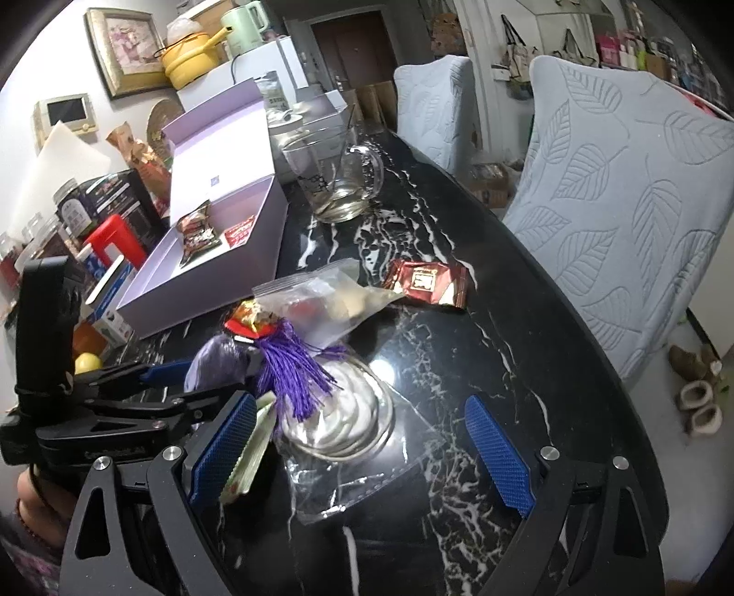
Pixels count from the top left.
how far is the surface at (208, 350) from the surface at (409, 465) in real life
1. 136 millimeters 2. 212 millimeters
Answer:
1. 136 millimeters
What's the depth to the surface at (443, 328)?
1. 80 millimeters 2. 124 millimeters 3. 296 millimeters 4. 191 millimeters
Answer:
4. 191 millimeters
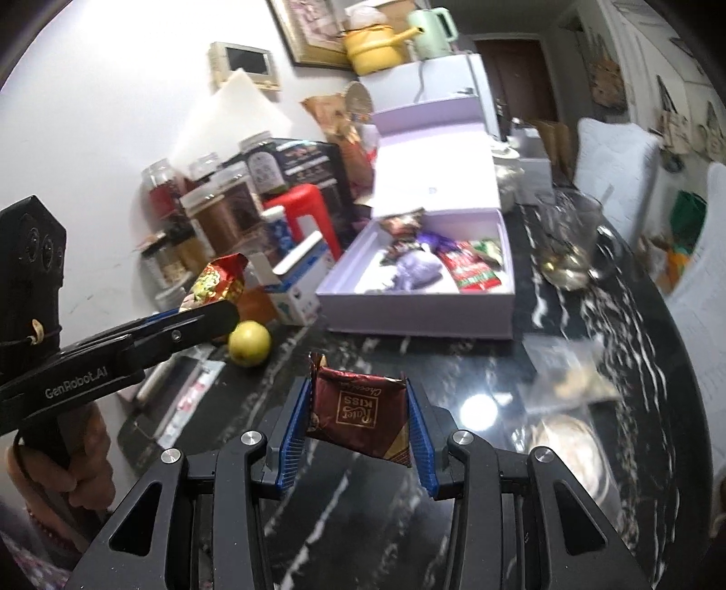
how far is the dark red chocolate packet seen at (359, 411) from the lilac box seen at (409, 313) in real life
1. 197 millimeters 2. 418 millimeters
Answer:
1. 197 millimeters
What's the depth to the lilac box seen at (409, 313)?
1. 137 millimeters 2. 30 millimeters 3. 64 millimeters 4. 293 millimeters
Answer:
4. 293 millimeters
